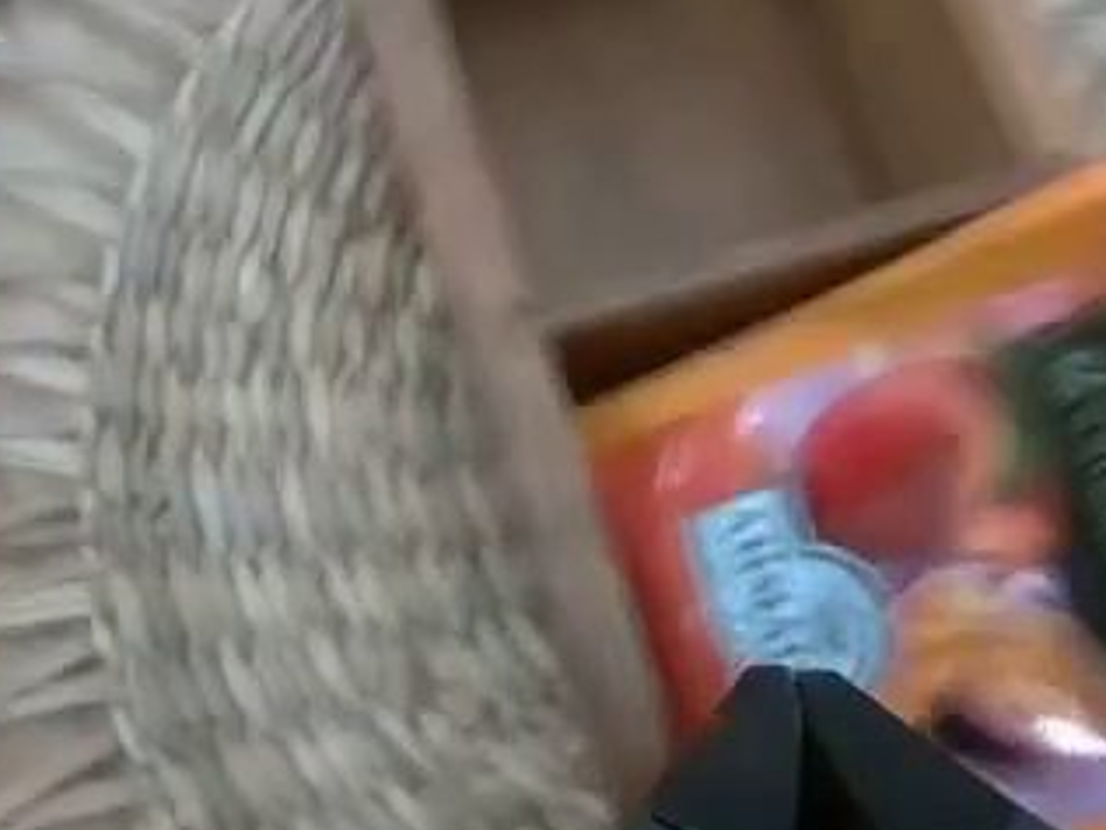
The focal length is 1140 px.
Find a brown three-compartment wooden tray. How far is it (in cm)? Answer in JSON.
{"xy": [715, 61], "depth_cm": 18.1}
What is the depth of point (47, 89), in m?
0.175
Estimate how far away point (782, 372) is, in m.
0.125
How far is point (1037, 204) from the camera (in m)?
0.123
